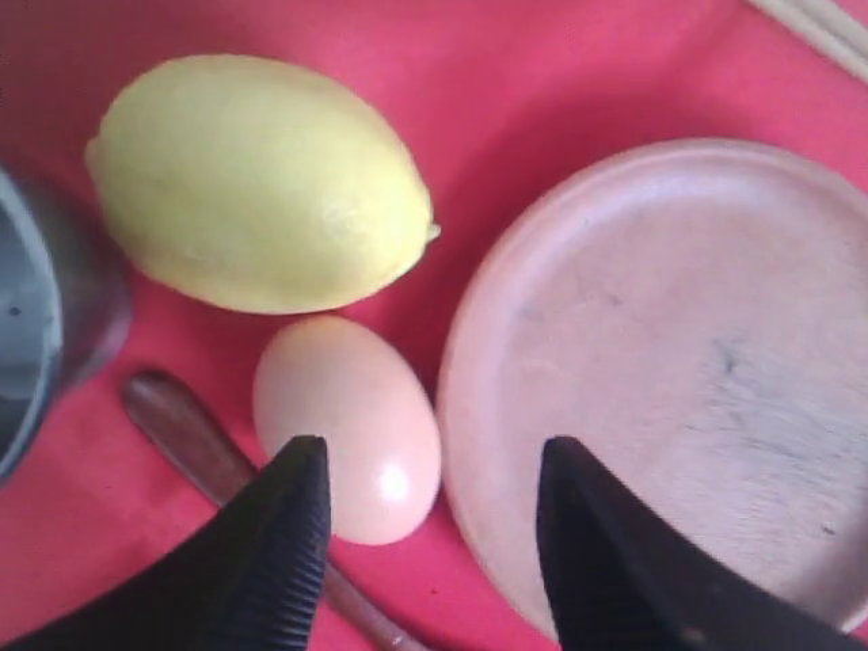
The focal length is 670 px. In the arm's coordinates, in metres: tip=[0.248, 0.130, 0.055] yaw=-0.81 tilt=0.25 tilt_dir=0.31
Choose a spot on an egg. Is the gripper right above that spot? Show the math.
Egg: pixel (350, 427)
Going straight down, the gripper lands at: (419, 428)
Error right in the image ≈ -0.015 m
Error up in the image ≈ 0.002 m
Image right, in the arm's axes = (cos(yaw), sin(yaw)) = (cos(-0.81), sin(-0.81)) = (0.689, -0.724)
Image up, in the arm's axes = (-sin(yaw), cos(yaw)) = (0.724, 0.689)
Move = error right · image right + error up · image up = -0.015 · (0.689, -0.724) + 0.002 · (0.724, 0.689) = (-0.009, 0.012) m
Goal = tip + move = (0.248, 0.130) + (-0.009, 0.012) = (0.239, 0.142) m
Distance to move = √((-0.009)² + 0.012²) = 0.015 m
Lined up (within 0.02 m)? 0.015 < 0.02, so yes
